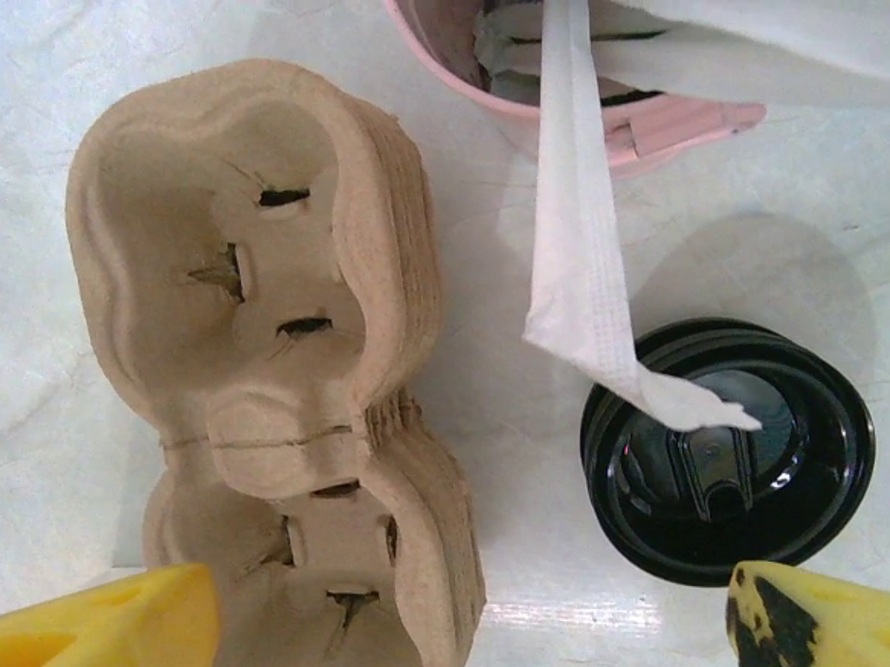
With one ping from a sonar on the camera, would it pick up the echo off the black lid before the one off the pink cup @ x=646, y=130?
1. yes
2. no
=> 2
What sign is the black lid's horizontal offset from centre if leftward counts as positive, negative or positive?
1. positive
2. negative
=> 2
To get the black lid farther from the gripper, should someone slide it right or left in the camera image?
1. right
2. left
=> 1
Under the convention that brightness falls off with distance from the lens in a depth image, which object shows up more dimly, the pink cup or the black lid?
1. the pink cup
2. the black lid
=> 2
